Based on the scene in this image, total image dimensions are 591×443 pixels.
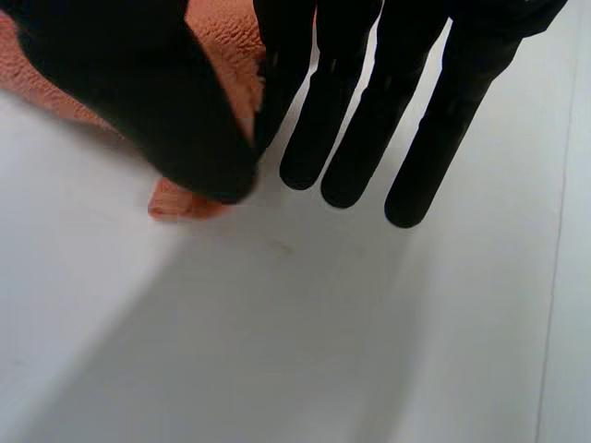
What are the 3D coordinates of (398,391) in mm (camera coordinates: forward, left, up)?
(132, -39, -63)

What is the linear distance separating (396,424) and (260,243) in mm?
82

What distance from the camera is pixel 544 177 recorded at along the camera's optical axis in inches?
8.38

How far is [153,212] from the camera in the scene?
144 mm

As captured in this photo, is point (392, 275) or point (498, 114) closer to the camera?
point (392, 275)

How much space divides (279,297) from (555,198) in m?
0.174

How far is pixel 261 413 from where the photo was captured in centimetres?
12.7

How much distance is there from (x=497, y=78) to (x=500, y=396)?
0.211m

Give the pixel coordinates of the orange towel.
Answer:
(227, 52)

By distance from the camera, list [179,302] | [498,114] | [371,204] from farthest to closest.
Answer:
[498,114]
[371,204]
[179,302]

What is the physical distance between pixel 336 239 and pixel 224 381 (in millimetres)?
71

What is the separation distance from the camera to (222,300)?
0.133 meters

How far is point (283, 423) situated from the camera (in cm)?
12.7

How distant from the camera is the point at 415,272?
0.159m

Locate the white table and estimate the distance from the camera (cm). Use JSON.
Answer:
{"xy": [276, 351], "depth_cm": 13.0}

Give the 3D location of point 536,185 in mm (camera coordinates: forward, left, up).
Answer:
(208, -140, 19)

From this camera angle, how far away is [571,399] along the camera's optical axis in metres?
0.147

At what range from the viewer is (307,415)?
129 mm

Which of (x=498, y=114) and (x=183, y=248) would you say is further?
(x=498, y=114)
